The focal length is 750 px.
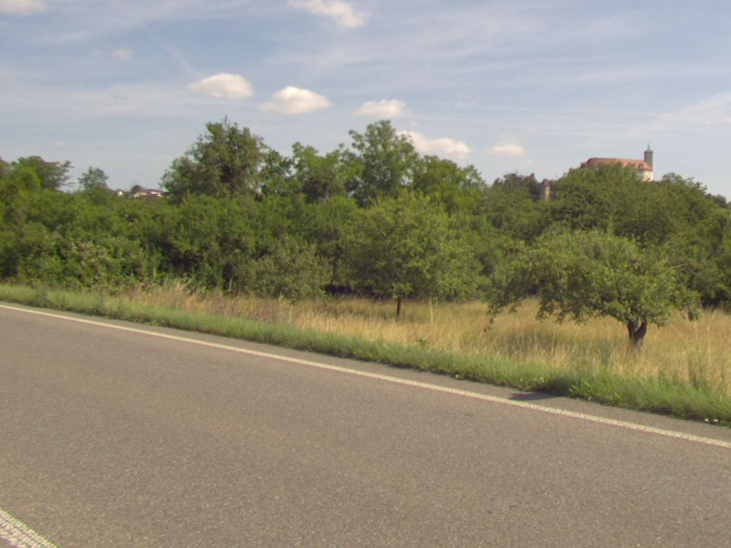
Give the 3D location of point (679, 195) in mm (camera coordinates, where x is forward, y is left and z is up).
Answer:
(66717, -29235, 7050)

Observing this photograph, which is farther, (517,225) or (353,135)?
(517,225)

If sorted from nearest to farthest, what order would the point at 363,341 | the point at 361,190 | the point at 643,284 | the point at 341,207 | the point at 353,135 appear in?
the point at 643,284
the point at 363,341
the point at 341,207
the point at 361,190
the point at 353,135

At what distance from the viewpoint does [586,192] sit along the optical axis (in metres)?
66.6

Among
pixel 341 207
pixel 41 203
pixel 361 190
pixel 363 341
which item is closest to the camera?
pixel 363 341

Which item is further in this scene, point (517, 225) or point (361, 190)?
point (517, 225)

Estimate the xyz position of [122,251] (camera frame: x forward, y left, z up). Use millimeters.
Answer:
(38776, 11850, 1143)

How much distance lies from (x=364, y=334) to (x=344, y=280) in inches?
570

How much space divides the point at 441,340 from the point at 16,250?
21.0m

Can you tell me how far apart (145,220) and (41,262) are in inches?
338

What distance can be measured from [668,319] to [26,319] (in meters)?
16.6

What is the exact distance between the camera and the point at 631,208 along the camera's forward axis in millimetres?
58872

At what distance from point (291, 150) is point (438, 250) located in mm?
24447

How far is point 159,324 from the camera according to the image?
11.8 meters

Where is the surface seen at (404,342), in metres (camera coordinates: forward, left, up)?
(22.02, -1.19, -1.91)

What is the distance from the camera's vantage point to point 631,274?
1959 centimetres

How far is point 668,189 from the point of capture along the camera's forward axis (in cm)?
6730

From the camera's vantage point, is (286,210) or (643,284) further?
(286,210)

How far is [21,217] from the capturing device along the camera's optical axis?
138 feet

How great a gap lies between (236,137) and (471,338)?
85.7ft

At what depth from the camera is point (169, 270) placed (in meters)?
40.1

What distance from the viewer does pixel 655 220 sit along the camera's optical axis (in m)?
57.1

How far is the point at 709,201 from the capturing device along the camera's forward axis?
65125 millimetres
